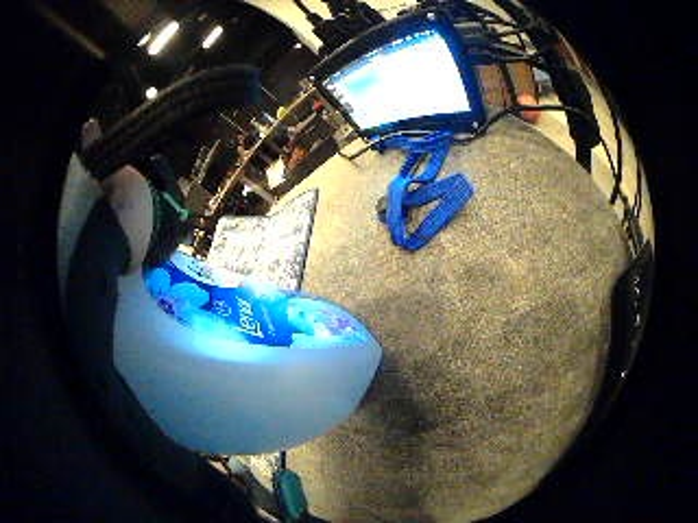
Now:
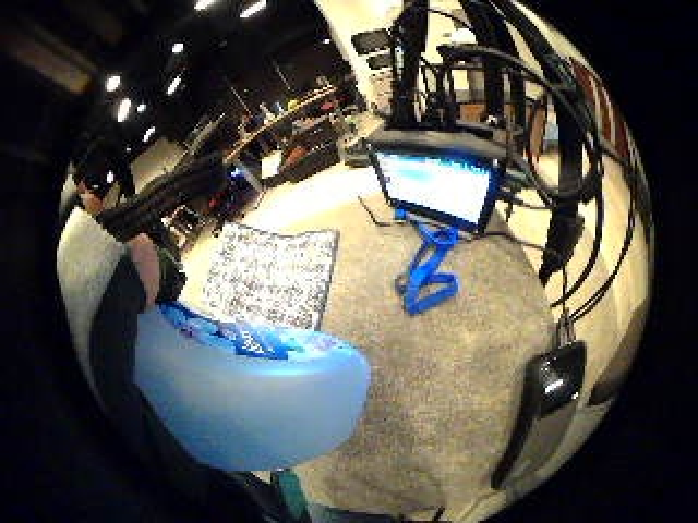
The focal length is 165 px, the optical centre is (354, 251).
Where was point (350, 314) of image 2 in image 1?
[330, 272]
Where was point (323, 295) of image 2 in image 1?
[302, 258]
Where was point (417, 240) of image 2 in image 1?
[404, 161]
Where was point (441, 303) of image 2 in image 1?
[454, 221]
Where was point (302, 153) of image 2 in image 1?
[302, 154]
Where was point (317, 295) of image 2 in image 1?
[295, 260]
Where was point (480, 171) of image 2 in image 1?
[426, 34]
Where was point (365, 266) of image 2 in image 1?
[346, 211]
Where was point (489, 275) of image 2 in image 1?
[514, 170]
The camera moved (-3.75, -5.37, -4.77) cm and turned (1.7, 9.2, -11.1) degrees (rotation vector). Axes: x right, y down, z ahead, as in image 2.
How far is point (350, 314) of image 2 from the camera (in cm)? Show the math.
Same point in image 1: (330, 272)
Lens distortion: small
Without the rotation = (330, 272) rotated by (-1.7, -9.2, 11.1) degrees = (298, 270)
Parallax in x = 298 - 350 = -52 px
Pixels from centre = 298 - 354 = -56 px
Depth = (focal length × move right - pixels from centre × move ahead) / parallax = (165 × (-3.75) - (-56) × (-4.77)) / (-52) = (-618.75 - 267.12) / (-52) = -885.87 / (-52) = 17.0 cm
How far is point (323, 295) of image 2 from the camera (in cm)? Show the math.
Same point in image 1: (302, 258)
Lens distortion: small
Without the rotation = (302, 258) rotated by (-1.7, -9.2, 11.1) degrees = (270, 250)
Parallax in x = 270 - 323 = -53 px
Pixels from centre = 270 - 354 = -84 px
Depth = (focal length × move right - pixels from centre × move ahead) / parallax = (165 × (-3.75) - (-84) × (-4.77)) / (-53) = (-618.75 - 400.68) / (-53) = -1019.43 / (-53) = 19.2 cm
